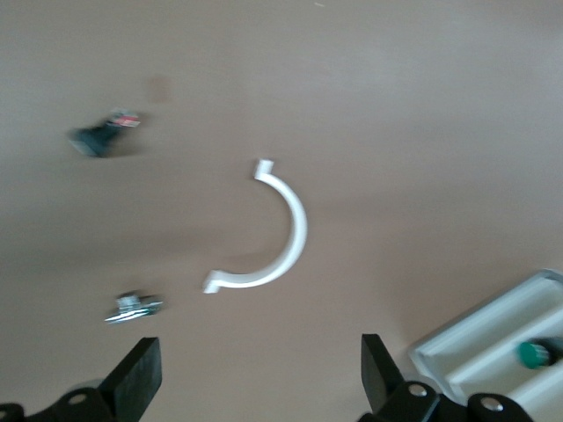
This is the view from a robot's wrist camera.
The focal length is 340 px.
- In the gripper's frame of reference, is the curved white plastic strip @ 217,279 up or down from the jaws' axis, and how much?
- Down by 5.2 cm
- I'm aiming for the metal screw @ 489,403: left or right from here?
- Right
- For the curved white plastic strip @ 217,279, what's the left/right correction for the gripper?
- Left by 8.1 cm
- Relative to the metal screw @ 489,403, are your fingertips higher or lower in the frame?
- Higher
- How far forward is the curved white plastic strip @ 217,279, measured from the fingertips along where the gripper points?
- 29.8 cm
